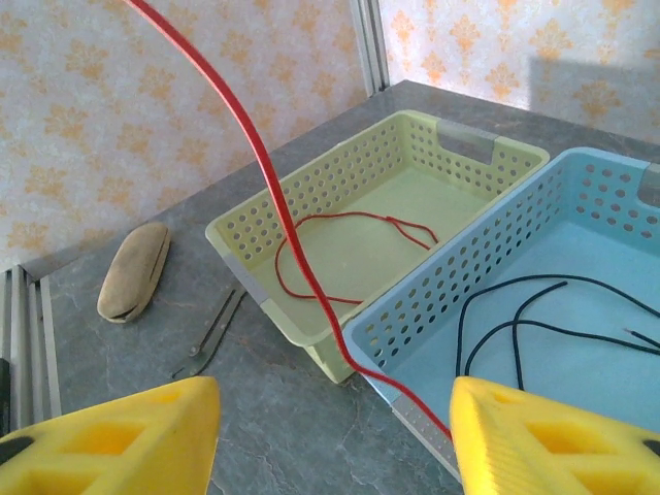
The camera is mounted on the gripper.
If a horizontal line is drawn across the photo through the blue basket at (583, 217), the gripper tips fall below it.
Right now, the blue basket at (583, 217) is 0.397 meters from the gripper tips.
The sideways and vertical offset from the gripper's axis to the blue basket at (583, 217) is 0.247 meters right and 0.077 meters down.
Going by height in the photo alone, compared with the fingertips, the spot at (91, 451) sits lower.
